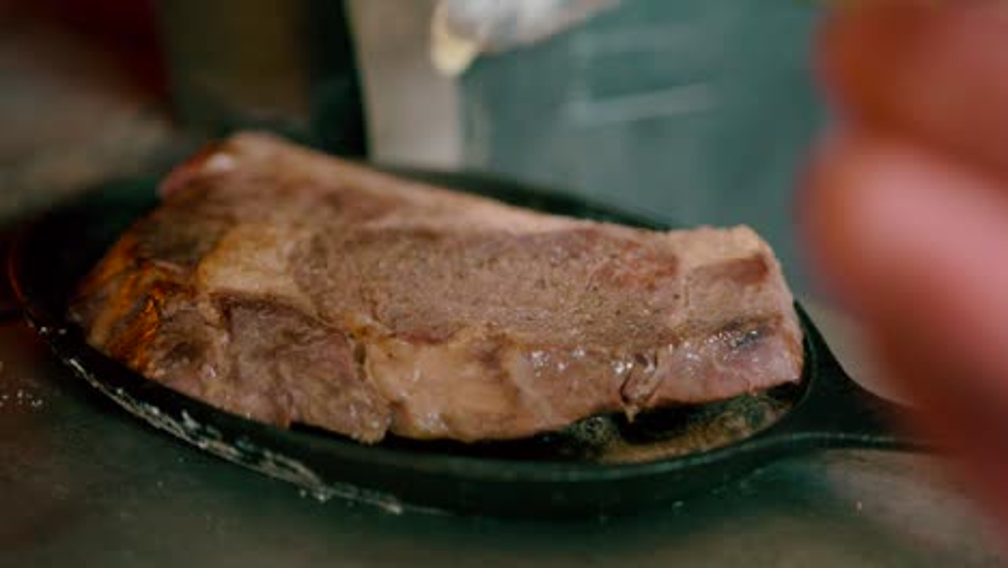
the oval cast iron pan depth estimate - 45 centimeters
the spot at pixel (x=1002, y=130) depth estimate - 29 centimeters
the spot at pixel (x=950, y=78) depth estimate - 30 centimeters
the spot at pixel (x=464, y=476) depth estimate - 45 centimeters
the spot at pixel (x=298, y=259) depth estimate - 55 centimeters
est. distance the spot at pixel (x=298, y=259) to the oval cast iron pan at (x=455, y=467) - 12 centimeters
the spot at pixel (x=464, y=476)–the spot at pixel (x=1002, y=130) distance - 21 centimeters
